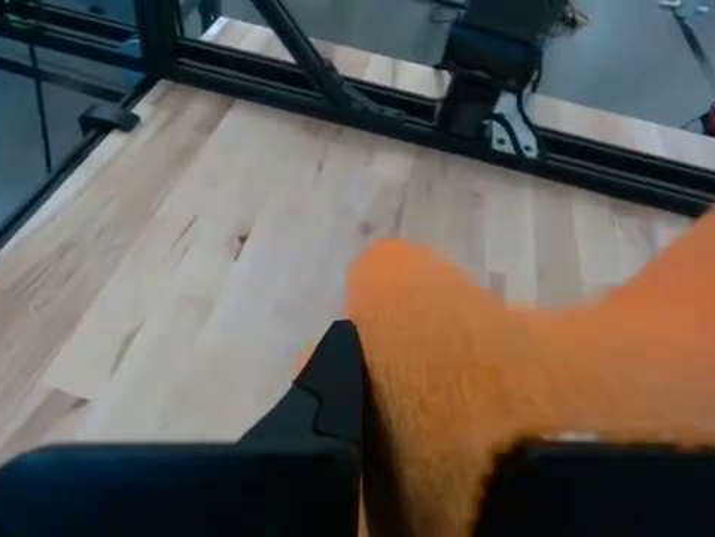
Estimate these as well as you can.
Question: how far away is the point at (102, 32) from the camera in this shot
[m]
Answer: 0.560 metres

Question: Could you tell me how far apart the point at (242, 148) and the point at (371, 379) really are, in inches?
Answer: 18.0 inches

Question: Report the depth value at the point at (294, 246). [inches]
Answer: 16.8 inches

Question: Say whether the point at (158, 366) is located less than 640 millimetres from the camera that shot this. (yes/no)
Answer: Yes

